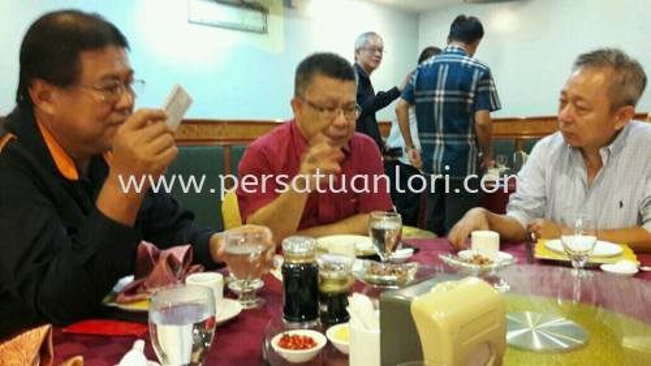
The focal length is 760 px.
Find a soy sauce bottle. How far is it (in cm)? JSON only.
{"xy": [300, 281], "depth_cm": 138.3}
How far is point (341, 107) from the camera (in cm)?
232.7
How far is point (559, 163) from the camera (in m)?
2.294
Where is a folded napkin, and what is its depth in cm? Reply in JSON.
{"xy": [158, 270], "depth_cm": 156.9}
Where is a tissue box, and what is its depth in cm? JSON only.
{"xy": [443, 322], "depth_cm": 101.6}
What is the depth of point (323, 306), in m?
1.366
